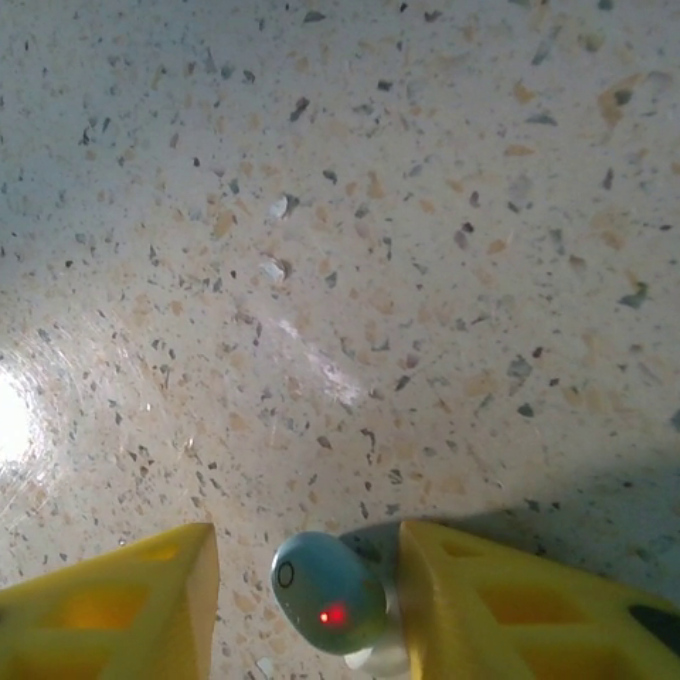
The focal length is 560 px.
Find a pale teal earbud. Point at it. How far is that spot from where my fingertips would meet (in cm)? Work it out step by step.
Where the fingertips would meet: at (307, 551), depth ≈ 9.3 cm
Pale teal earbud: at (330, 595), depth ≈ 8.3 cm
Forward = object depth − fingertip depth = 8.3 − 9.3 = -1.0 cm
Right of the fingertips ≈ 0.3 cm
Down from the fingertips ≈ 0.3 cm
Total distance = √(forward² + right² + down²) = √((-1.0)² + 0.3² + 0.3²) = 1.1 cm
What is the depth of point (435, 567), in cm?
7.3
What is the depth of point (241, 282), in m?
0.103
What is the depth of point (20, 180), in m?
0.131
